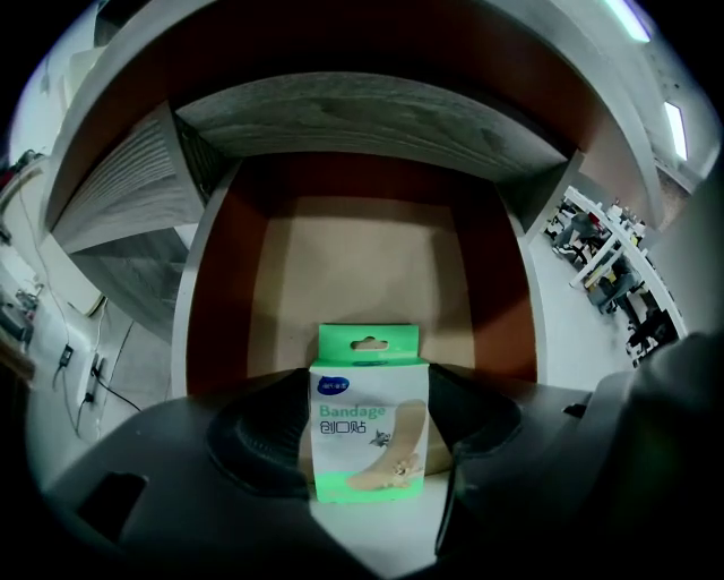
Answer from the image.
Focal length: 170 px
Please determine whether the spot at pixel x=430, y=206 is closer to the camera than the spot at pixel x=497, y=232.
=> No
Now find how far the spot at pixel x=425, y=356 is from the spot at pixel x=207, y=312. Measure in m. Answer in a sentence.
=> The distance from the spot at pixel x=207, y=312 to the spot at pixel x=425, y=356 is 0.140 m.
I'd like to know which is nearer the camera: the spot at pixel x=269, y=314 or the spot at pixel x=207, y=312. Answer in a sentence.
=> The nearer to the camera, of the spot at pixel x=269, y=314 and the spot at pixel x=207, y=312, is the spot at pixel x=207, y=312.
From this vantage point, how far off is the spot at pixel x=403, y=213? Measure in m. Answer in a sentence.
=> The estimated depth of the spot at pixel x=403, y=213 from the camera is 0.150 m.
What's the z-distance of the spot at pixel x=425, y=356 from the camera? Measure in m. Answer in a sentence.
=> The estimated depth of the spot at pixel x=425, y=356 from the camera is 0.116 m.
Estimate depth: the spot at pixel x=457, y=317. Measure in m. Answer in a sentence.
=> In this image, the depth of the spot at pixel x=457, y=317 is roughly 0.125 m.
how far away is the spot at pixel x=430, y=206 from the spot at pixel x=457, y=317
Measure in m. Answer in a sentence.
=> From the spot at pixel x=457, y=317 to the spot at pixel x=430, y=206 it is 0.109 m.
